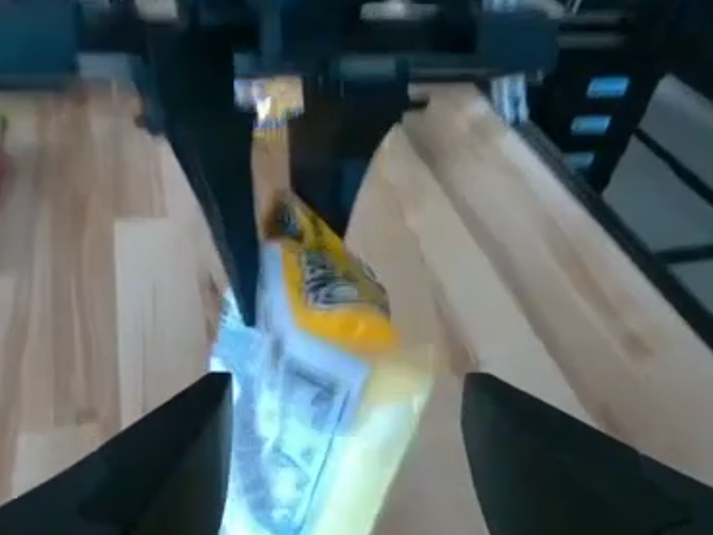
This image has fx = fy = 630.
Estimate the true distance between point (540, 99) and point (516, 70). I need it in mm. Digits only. 465
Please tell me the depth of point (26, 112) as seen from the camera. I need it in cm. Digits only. 45.0
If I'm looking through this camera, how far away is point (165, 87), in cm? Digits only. 16.9
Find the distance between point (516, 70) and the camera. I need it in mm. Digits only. 207
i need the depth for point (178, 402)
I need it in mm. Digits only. 87
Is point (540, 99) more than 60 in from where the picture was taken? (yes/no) no
